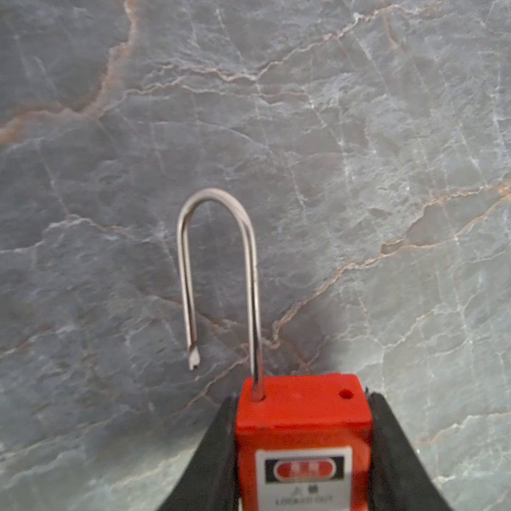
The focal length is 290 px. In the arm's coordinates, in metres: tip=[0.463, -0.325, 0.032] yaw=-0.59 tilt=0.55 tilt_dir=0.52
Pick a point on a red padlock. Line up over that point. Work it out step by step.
Red padlock: pixel (303, 424)
Where the gripper would land: (294, 417)
Offset right in the image ≈ -0.002 m
Offset up in the image ≈ 0.007 m, after correcting for the viewing angle (in raw pixels, the point is below the landing spot)
Image right, in the arm's axes = (cos(yaw), sin(yaw)) = (cos(-0.59), sin(-0.59)) = (0.831, -0.556)
Image up, in the arm's axes = (-sin(yaw), cos(yaw)) = (0.556, 0.831)
Move = offset right × image right + offset up × image up = -0.002 × (0.831, -0.556) + 0.007 × (0.556, 0.831) = (0.002, 0.007) m
Target = tip + move = (0.463, -0.325) + (0.002, 0.007) = (0.465, -0.318) m
Length of the move = √(0.002² + 0.007²) = 0.007 m
Already lined up (within 0.02 m)? 0.007 < 0.02, so yes
